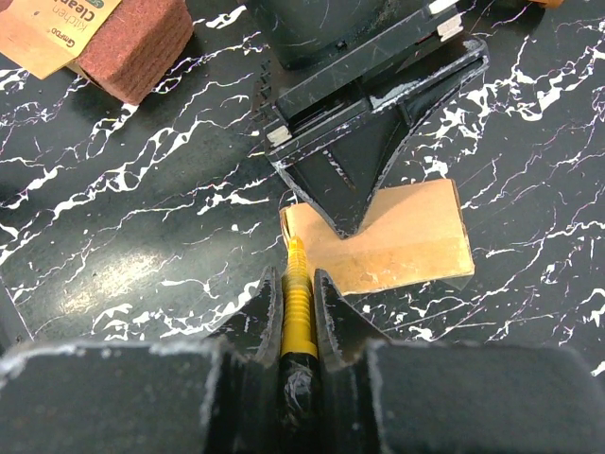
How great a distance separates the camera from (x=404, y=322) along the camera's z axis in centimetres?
32.3

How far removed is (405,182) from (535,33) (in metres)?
0.210

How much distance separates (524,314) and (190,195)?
1.042 feet

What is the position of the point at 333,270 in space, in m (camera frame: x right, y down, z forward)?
(0.016, 0.024, 0.225)

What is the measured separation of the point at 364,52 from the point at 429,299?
0.241m

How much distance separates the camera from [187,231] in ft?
1.084

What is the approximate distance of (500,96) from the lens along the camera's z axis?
35.8cm

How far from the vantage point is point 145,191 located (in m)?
0.335

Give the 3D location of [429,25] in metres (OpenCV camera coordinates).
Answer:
(0.047, -0.078, 0.139)

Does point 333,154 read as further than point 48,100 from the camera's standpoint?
No

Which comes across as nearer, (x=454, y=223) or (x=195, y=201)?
(x=454, y=223)

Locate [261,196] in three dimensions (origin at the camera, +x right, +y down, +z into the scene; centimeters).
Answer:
(-4.1, -3.2, 33.7)

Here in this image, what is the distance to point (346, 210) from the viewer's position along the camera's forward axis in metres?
0.211

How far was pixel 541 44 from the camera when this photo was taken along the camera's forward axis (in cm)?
36.8

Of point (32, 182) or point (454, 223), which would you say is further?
point (32, 182)

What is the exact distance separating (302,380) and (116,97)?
0.353 metres

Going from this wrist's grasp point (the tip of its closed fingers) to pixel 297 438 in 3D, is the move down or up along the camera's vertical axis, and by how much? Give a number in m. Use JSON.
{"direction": "down", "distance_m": 0.027}

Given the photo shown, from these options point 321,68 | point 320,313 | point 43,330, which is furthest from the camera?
point 43,330

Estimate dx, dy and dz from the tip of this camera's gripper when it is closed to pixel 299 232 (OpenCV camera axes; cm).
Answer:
(-0.3, -1.9, 8.0)

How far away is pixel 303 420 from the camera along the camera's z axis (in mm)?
84

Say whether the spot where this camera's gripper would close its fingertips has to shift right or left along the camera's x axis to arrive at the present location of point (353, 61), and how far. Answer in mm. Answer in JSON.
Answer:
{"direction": "right", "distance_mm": 20}

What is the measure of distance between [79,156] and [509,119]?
0.407m

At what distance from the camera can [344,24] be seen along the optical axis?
144mm

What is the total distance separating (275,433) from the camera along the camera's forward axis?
0.080m

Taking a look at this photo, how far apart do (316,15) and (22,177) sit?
1.077 ft

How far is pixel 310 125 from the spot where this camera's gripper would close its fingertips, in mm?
67

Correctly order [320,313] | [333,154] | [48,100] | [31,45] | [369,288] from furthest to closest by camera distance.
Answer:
[48,100]
[31,45]
[369,288]
[333,154]
[320,313]
